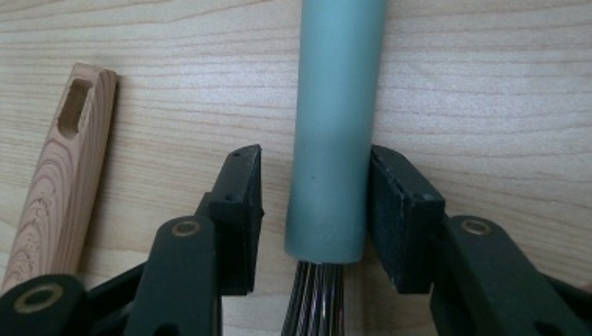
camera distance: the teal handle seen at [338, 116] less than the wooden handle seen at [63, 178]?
Yes
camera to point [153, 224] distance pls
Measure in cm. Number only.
13
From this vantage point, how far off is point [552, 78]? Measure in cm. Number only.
10
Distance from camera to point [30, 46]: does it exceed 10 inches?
No
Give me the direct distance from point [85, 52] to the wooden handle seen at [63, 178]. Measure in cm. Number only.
6
